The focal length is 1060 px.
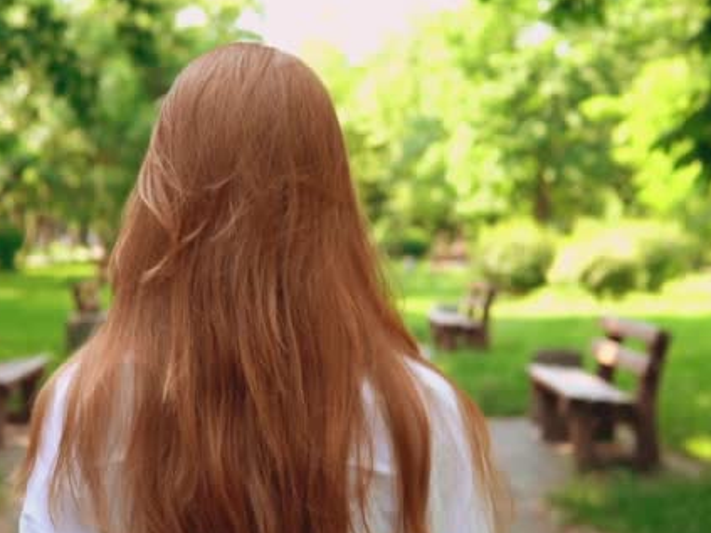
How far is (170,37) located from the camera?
25383 millimetres

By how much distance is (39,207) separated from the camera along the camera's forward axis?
3490 centimetres

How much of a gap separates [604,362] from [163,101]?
6.77 meters

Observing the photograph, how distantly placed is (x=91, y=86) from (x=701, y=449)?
6.24 metres

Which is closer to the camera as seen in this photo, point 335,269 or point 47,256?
point 335,269

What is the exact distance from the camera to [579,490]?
6528 mm

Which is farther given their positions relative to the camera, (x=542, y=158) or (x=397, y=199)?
(x=397, y=199)

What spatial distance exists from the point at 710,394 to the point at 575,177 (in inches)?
902

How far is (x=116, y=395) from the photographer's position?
1.59m

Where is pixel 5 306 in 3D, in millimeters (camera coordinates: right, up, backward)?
(-7284, -840, -21905)

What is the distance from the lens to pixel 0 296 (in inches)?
991

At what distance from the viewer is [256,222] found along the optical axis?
163 centimetres

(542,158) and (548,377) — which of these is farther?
(542,158)

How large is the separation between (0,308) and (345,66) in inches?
1188

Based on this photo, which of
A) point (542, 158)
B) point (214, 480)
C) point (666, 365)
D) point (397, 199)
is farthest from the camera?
point (397, 199)

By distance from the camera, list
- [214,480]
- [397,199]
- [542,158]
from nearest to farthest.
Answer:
[214,480]
[542,158]
[397,199]

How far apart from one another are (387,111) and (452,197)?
4414 millimetres

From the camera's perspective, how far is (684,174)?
694 cm

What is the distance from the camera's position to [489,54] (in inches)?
1174

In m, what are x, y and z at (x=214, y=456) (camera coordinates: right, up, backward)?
(-0.21, -0.29, -1.60)

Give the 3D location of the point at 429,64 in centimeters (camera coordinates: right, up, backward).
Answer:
(222, 608, -3211)

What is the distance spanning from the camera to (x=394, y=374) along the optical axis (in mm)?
1606

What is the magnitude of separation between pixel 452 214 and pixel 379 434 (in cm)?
4641
